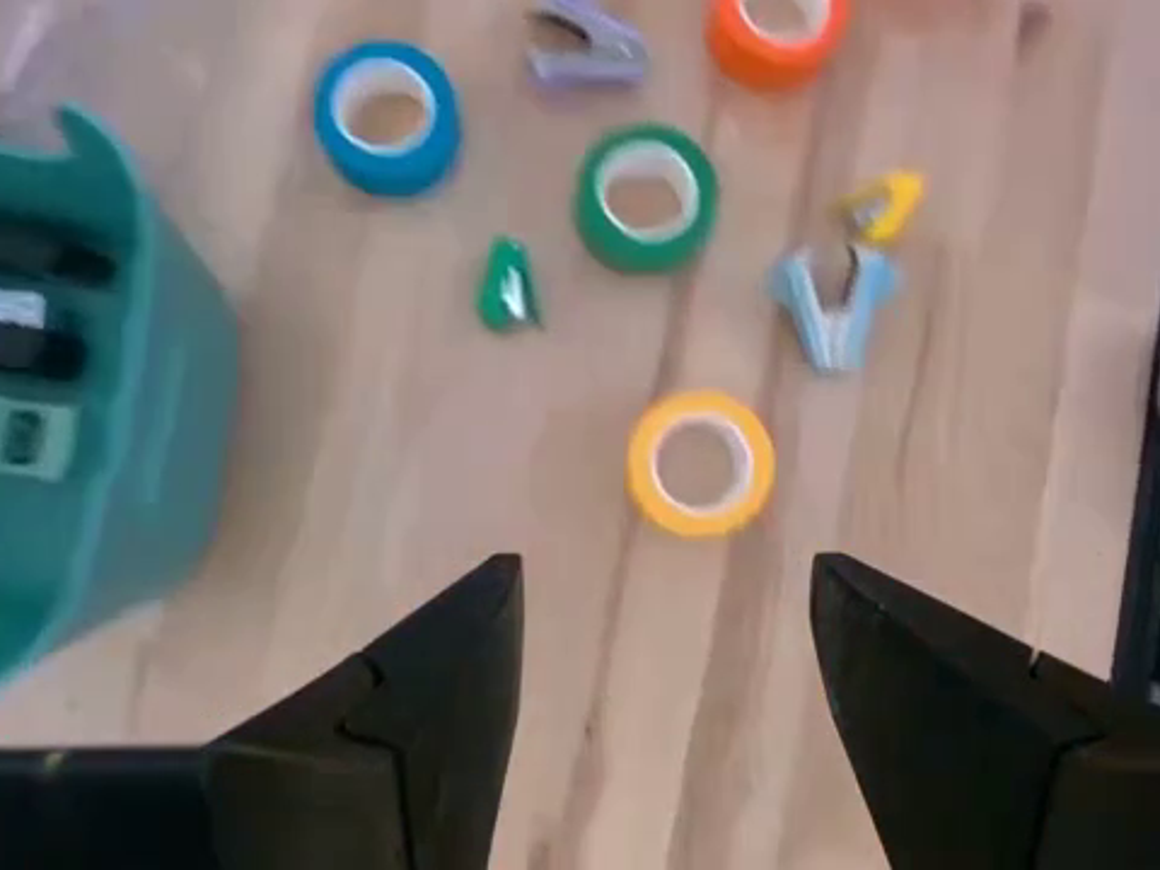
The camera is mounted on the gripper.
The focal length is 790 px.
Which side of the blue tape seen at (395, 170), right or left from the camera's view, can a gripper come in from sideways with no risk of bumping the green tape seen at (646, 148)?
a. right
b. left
b
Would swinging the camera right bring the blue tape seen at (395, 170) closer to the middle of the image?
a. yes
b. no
b
